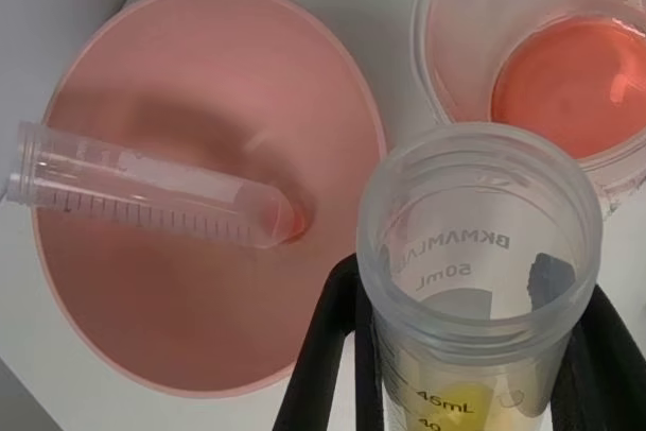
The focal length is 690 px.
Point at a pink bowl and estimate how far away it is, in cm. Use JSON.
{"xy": [216, 82], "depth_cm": 29.5}
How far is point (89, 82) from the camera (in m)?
0.269
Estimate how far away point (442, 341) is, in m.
0.096
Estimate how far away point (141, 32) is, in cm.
26.0
